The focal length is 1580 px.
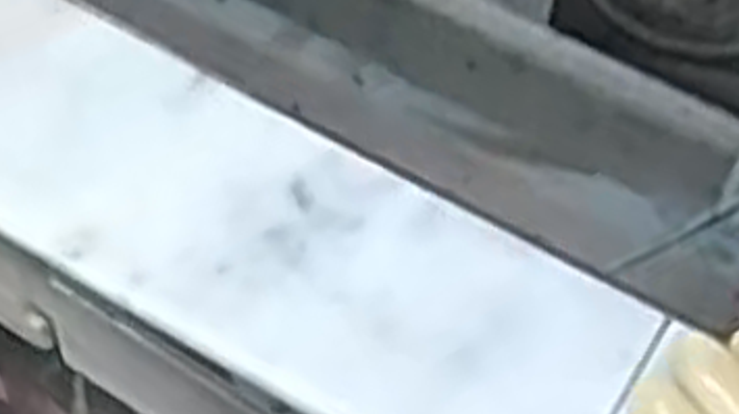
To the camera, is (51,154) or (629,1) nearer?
(51,154)

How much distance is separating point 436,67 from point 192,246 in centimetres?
92.3

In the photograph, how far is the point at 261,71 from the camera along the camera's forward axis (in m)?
1.665

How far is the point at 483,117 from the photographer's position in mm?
1505

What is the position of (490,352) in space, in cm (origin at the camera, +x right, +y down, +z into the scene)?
(4.2, 5.1, 54.8)

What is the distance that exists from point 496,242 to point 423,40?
90.1cm

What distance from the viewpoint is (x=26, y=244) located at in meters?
0.567

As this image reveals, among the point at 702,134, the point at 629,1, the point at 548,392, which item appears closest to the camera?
the point at 548,392

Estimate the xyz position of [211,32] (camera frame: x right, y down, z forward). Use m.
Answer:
(-0.166, -0.184, 1.652)

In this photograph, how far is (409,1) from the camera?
1.417 meters

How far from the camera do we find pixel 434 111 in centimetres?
158.3

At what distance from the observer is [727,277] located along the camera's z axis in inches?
59.72

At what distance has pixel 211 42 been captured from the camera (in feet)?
5.505

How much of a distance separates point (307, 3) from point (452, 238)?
3.262 feet

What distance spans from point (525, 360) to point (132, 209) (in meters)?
0.153

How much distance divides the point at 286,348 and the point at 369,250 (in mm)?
48

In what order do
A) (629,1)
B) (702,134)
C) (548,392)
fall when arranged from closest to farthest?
(548,392) < (702,134) < (629,1)

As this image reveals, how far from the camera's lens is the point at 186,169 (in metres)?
0.588

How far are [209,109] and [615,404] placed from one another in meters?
0.191

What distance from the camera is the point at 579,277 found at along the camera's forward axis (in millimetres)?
566

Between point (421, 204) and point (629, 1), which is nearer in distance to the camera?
point (421, 204)

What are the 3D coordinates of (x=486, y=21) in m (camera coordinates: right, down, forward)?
(0.105, -0.167, 1.423)
